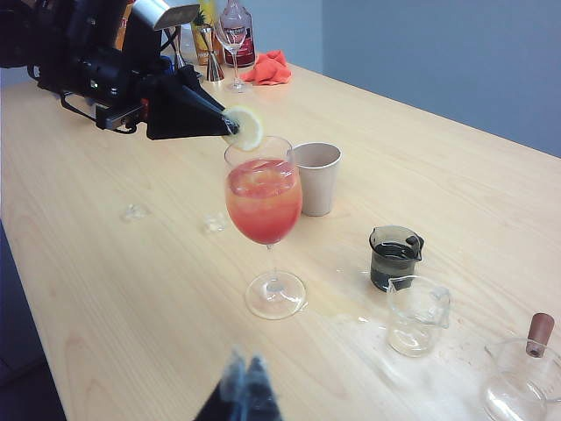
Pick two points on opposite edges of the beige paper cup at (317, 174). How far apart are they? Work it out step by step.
Real size ≈ 11.0 cm
Edges: (317, 142), (317, 215)
Apparent size = 215 - 142 = 73 px
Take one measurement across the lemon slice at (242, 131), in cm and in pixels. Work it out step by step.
Real size ≈ 4.1 cm
Edges: (242, 106), (242, 149)
Apparent size = 149 - 106 = 43 px
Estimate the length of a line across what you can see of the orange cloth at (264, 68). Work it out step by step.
Real size ≈ 8.6 cm
Edges: (262, 54), (267, 84)
Apparent size = √((267 - 262)² + (84 - 54)²) = 30 px
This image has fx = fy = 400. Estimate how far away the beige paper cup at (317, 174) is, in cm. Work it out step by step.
Distance from the camera = focal length · real size / apparent size = 400 · 11.0 / 73 = 60.3 cm
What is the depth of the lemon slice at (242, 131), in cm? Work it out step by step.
Distance from the camera = focal length · real size / apparent size = 400 · 4.1 / 43 = 38.1 cm
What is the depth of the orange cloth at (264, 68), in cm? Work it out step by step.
Distance from the camera = focal length · real size / apparent size = 400 · 8.6 / 30 = 114.7 cm
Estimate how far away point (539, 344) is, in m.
0.37
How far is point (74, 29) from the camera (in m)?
0.37
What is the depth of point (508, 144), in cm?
73.6
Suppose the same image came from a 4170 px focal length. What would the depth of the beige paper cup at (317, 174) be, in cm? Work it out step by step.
Distance from the camera = focal length · real size / apparent size = 4170 · 11.0 / 73 = 628.4 cm
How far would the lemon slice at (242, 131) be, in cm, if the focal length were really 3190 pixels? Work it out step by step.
Distance from the camera = focal length · real size / apparent size = 3190 · 4.1 / 43 = 304.2 cm
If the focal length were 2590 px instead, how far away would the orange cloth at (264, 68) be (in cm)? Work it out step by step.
Distance from the camera = focal length · real size / apparent size = 2590 · 8.6 / 30 = 742.5 cm
